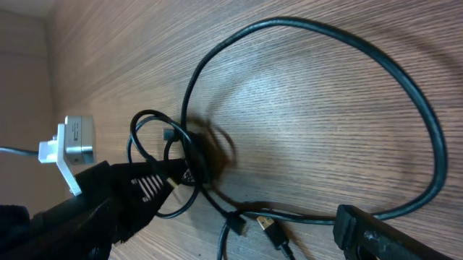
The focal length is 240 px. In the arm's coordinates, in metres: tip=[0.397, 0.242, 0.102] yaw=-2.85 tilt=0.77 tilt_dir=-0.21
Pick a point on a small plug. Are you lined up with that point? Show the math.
Small plug: pixel (273, 231)
Going straight down, the gripper lands at: (323, 165)
Gap right in the image: about -0.038 m
Gap up in the image: about -0.065 m
Image right, in the arm's axes = (cos(yaw), sin(yaw)) = (cos(-2.85), sin(-2.85)) = (-0.958, -0.287)
Image up, in the arm's axes = (-sin(yaw), cos(yaw)) = (0.287, -0.958)
Move = gap right * image right + gap up * image up = -0.038 * (-0.958, -0.287) + (-0.065) * (0.287, -0.958) = (0.018, 0.073) m
Goal = tip + move = (0.397, 0.242) + (0.018, 0.073) = (0.415, 0.315) m
Distance to move = sqrt(0.018^2 + 0.073^2) = 0.075 m
Lined up (within 0.02 m)? 0.075 >= 0.02, so no
